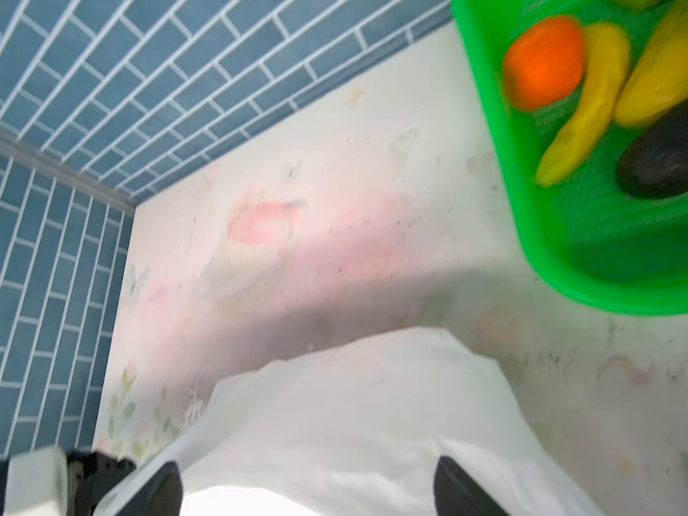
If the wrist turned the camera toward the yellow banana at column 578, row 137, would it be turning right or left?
right
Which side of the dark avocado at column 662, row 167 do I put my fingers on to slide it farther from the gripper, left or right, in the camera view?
left
